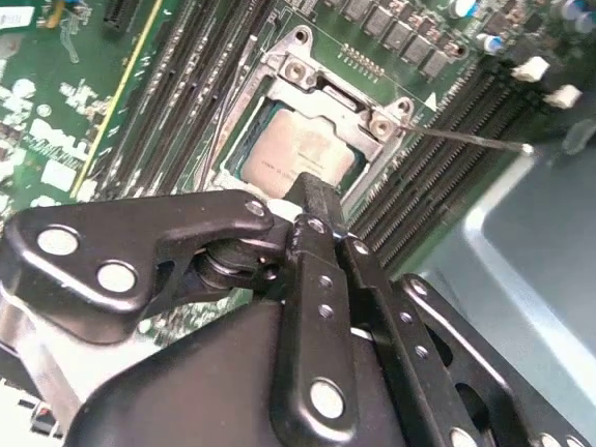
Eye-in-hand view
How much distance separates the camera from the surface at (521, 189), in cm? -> 20.3cm
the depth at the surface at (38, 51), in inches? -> 6.8in
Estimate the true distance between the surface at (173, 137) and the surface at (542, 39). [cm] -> 17.1cm
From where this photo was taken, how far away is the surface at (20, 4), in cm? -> 13.2cm
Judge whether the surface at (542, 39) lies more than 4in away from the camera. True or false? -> true
